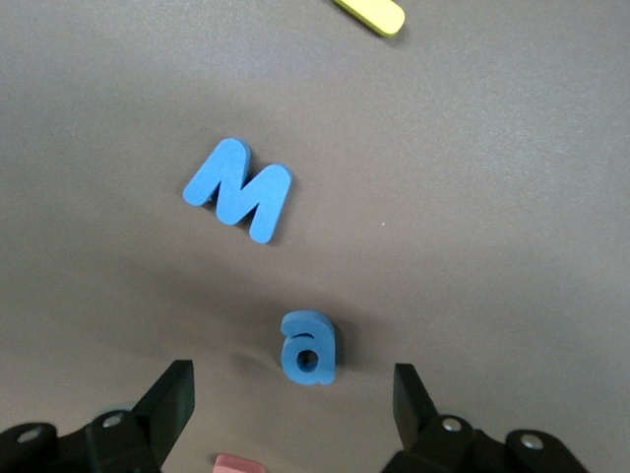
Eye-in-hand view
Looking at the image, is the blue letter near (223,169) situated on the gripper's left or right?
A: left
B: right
A
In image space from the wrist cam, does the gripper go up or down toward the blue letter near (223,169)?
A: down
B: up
B
